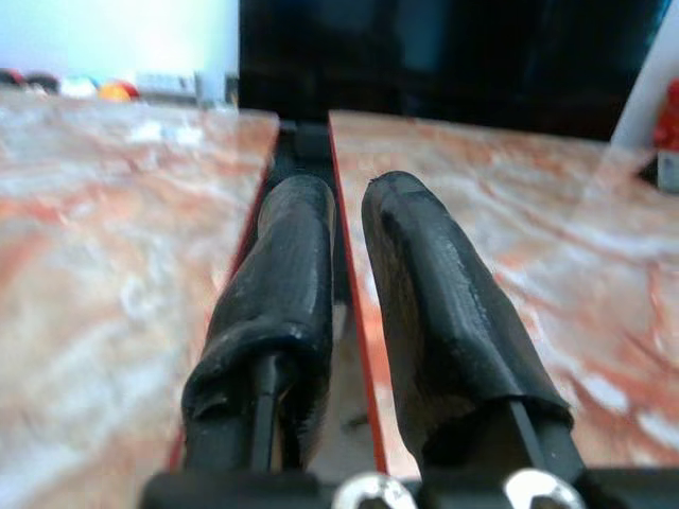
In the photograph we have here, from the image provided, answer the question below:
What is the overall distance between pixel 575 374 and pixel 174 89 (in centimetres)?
124.9

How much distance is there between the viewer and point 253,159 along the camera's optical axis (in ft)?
1.933

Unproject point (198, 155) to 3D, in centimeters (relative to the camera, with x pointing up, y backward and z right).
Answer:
(13.2, -57.8, -18.9)

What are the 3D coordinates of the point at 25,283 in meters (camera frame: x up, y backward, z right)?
(-0.022, -0.295, -0.217)

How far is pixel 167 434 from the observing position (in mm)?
208

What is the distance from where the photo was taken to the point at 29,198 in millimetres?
407

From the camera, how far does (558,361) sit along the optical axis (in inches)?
11.03

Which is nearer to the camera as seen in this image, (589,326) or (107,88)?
(589,326)

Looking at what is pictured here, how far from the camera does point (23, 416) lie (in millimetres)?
206

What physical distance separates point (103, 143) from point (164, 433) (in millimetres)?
493

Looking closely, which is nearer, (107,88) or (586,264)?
(586,264)

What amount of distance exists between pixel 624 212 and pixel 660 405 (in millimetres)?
379

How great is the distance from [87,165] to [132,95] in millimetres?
839

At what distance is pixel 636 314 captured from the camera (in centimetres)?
34.2

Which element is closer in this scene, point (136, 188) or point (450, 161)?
point (136, 188)

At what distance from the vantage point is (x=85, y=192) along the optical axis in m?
0.436

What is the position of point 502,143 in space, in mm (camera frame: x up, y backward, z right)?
(207, -808, 314)

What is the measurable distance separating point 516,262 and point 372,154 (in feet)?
1.025

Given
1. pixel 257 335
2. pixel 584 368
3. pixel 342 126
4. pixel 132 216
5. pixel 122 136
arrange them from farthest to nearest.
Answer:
pixel 342 126 > pixel 122 136 > pixel 132 216 > pixel 584 368 > pixel 257 335

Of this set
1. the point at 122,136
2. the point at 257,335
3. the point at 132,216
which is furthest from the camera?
the point at 122,136

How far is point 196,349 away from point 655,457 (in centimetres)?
26.0

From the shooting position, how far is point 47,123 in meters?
0.625

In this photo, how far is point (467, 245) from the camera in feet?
0.245
